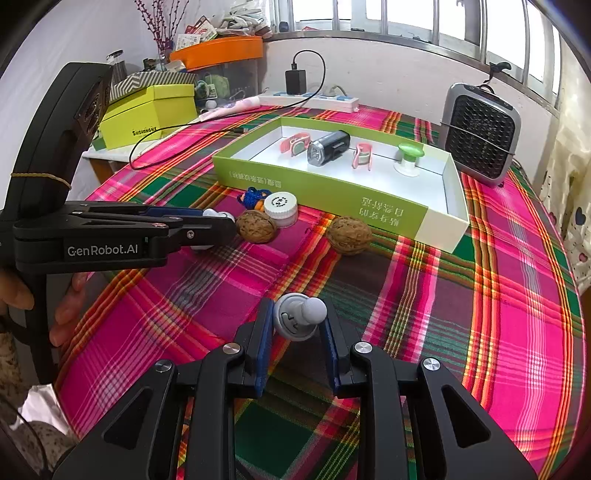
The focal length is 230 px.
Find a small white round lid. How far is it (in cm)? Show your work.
Position in the image: (282, 204)
Endpoints: (264, 205), (297, 205)
Span in the image = 297 - 264 = 33 px
Actual span: about 2.6 cm
Distance = focal length * actual span / span in the image = 230 * 2.6 / 33 = 18.1 cm
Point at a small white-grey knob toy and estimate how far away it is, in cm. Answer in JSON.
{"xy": [298, 314], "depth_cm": 9.9}
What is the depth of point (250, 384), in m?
0.063
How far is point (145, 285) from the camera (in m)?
0.151
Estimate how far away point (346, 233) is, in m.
0.146
